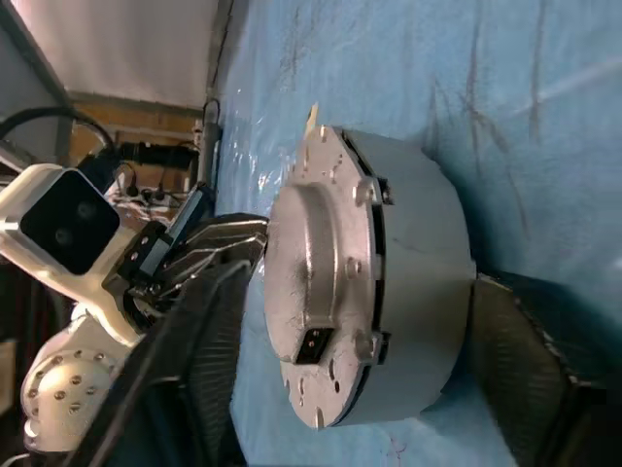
distance from camera to point (385, 347): 8.7 cm
estimated 3D distance, the housing @ (414, 283) to point (511, 424): 3.2 cm
larger camera distance point (569, 210) or point (493, 123): point (493, 123)
point (144, 313)/point (359, 375) closer to camera: point (359, 375)
point (270, 77) or the housing @ (414, 283) in front: the housing @ (414, 283)
lens-to-point (511, 424) distance: 7.4 cm
